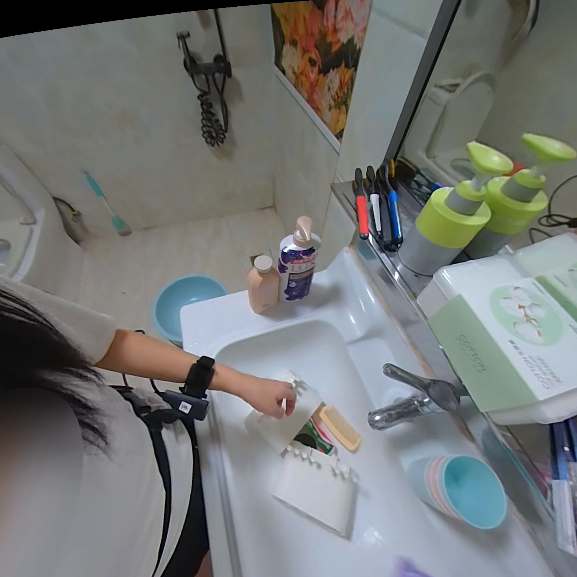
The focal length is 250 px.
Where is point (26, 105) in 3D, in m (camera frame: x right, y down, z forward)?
(-1.156, -0.810, 1.124)

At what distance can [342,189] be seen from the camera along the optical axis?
511 millimetres

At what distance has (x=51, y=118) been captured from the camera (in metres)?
1.179

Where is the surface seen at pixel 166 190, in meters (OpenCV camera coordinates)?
(-0.797, -0.642, 1.662)

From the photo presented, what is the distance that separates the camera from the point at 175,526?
0.351 m

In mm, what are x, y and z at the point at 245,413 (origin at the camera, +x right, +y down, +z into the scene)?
(-99, 287, 584)

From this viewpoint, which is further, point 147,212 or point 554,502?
point 147,212

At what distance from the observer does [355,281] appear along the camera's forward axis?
69.4cm

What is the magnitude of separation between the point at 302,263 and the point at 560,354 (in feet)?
1.281

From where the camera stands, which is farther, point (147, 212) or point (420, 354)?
point (147, 212)

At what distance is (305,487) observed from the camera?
1.700 ft

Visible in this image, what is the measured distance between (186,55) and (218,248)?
38.29 inches

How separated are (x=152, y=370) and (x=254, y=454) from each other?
1.055 ft

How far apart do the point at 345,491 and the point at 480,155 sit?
0.604m

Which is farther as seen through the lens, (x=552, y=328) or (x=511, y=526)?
(x=511, y=526)

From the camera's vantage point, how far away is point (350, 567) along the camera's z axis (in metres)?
0.453

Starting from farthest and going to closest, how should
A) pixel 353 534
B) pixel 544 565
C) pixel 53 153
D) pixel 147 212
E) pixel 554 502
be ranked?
pixel 147 212 → pixel 53 153 → pixel 353 534 → pixel 544 565 → pixel 554 502

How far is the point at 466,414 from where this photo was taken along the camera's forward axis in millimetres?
529

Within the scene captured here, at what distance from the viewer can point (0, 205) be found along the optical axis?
1210 mm

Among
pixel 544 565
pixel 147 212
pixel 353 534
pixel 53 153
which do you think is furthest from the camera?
pixel 147 212

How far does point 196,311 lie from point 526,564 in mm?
735

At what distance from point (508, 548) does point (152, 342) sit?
24.99 inches

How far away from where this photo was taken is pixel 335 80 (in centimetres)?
83.8
